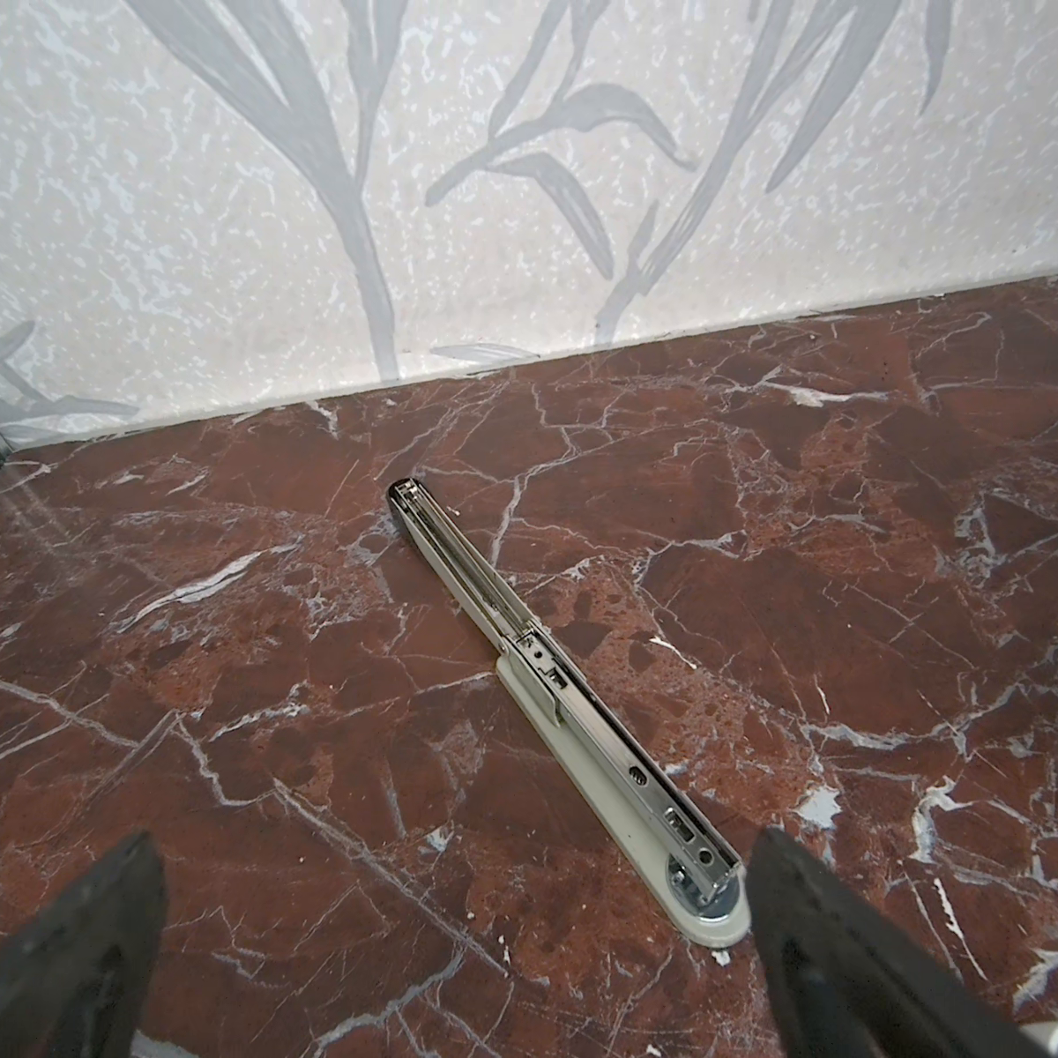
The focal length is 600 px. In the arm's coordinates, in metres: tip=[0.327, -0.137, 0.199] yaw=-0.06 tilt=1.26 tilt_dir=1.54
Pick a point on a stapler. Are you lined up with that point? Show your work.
Stapler: at (562, 697)
Spot straight below the gripper: (503, 1046)
Offset right in the picture ≈ 0.040 m
Offset up in the picture ≈ 0.118 m
Picture right, in the arm's axes = (cos(yaw), sin(yaw)) = (cos(-0.06), sin(-0.06)) = (0.998, -0.060)
Picture up, in the arm's axes = (-sin(yaw), cos(yaw)) = (0.060, 0.998)
Move = offset right * picture right + offset up * picture up = 0.040 * (0.998, -0.060) + 0.118 * (0.060, 0.998) = (0.047, 0.115) m
Goal = tip + move = (0.327, -0.137) + (0.047, 0.115) = (0.374, -0.022) m
Length of the move = sqrt(0.047^2 + 0.115^2) = 0.124 m
Lined up (within 0.02 m)? 0.124 >= 0.02, so no
